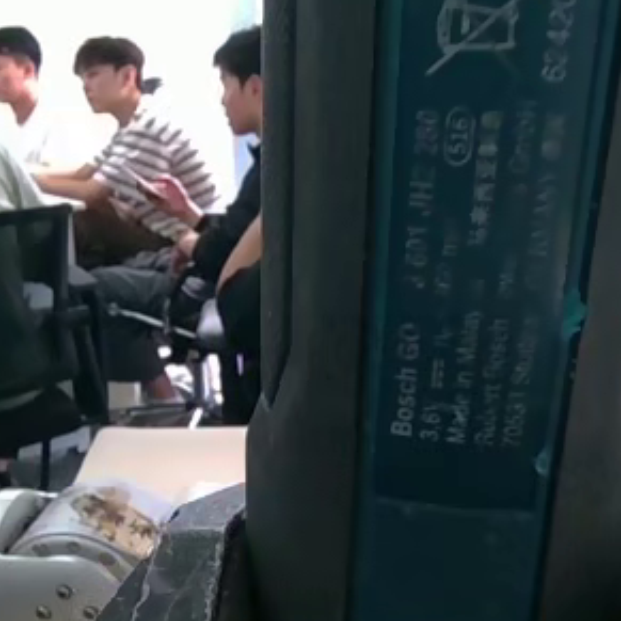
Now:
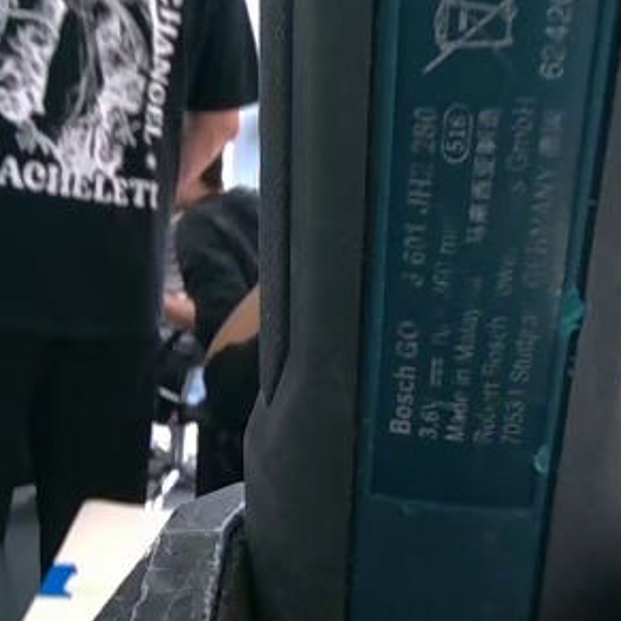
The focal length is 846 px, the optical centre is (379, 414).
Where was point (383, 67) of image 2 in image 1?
on the gripper
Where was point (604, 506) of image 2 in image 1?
on the gripper
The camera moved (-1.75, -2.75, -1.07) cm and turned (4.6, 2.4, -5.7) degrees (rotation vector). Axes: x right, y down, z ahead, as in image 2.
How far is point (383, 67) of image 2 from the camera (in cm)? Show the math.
In image 1: it moves with the camera, so can't triangulate
Estimated depth ≈ 5.7 cm
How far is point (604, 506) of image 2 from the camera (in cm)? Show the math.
In image 1: it moves with the camera, so can't triangulate
Estimated depth ≈ 6.7 cm
